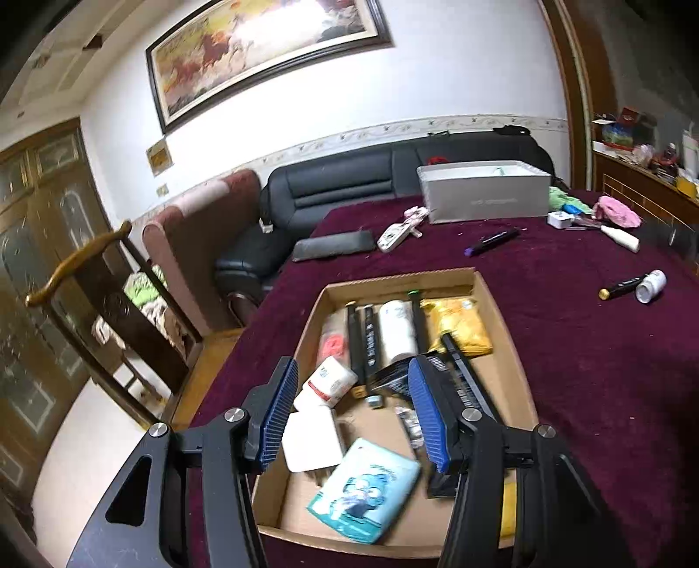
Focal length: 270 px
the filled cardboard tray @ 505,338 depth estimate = 220 millimeters
